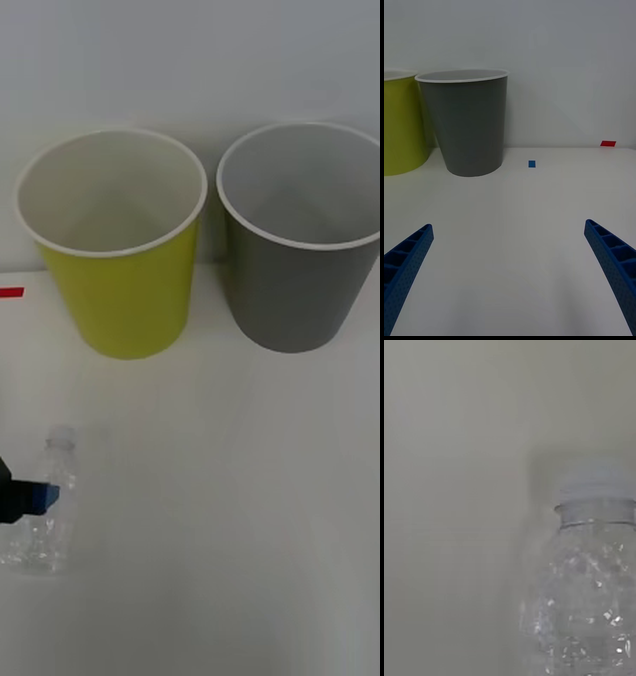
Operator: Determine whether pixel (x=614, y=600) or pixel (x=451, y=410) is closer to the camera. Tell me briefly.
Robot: Depth-wise, of pixel (x=614, y=600) and pixel (x=451, y=410), the nearer is pixel (x=614, y=600).
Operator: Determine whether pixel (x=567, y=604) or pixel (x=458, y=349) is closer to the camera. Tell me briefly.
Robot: Depth-wise, of pixel (x=567, y=604) and pixel (x=458, y=349), the nearer is pixel (x=567, y=604).
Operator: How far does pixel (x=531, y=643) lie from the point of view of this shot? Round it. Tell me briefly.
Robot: The distance from the camera to pixel (x=531, y=643) is 9in.
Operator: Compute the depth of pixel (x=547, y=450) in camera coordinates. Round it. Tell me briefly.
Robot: Pixel (x=547, y=450) has a depth from the camera of 9in.
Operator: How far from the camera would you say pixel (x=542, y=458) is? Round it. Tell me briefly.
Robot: Measured from the camera, pixel (x=542, y=458) is 9in away.
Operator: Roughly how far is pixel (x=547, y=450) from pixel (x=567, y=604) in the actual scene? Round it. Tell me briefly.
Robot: A string stretched from pixel (x=547, y=450) to pixel (x=567, y=604) would measure 3in.
